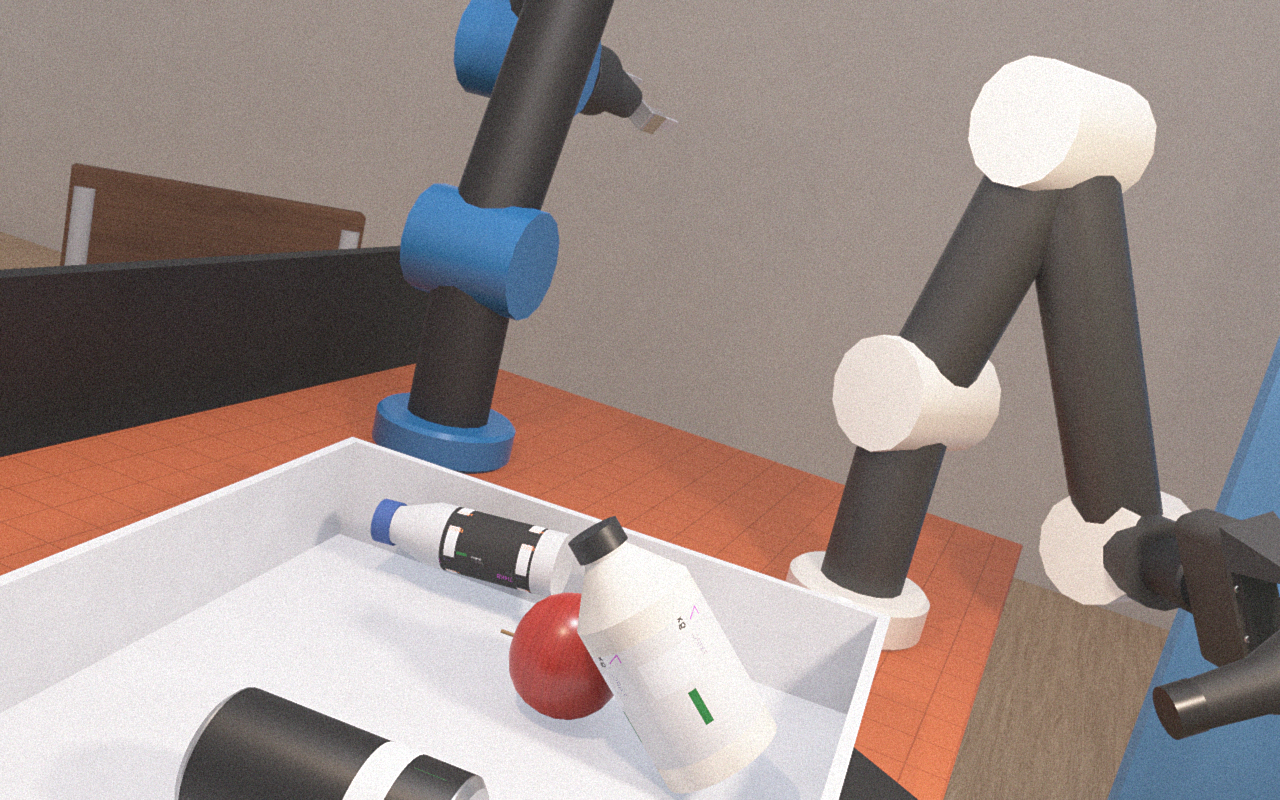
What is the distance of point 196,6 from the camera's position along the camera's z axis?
442.0 cm

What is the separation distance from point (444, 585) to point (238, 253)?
1164 mm

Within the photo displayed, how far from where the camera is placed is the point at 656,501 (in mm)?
1152

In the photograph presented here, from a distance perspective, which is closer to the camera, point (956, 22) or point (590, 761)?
point (590, 761)

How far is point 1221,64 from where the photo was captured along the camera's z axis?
329.5 centimetres

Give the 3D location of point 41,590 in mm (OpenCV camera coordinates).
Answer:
(-294, 93, 605)

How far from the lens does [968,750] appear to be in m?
2.540

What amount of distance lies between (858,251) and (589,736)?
314.5 centimetres

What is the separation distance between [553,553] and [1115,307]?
42.6cm

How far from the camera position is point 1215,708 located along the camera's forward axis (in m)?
0.672

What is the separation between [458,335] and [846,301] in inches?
109.76

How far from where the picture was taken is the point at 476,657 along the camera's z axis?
2.531 feet

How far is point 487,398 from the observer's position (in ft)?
3.683

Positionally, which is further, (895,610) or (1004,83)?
(895,610)

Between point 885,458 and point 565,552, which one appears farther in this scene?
point 885,458

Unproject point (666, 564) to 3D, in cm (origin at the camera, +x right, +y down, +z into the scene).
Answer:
(1.4, 8.8, 66.3)

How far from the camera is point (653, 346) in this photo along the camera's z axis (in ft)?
13.105

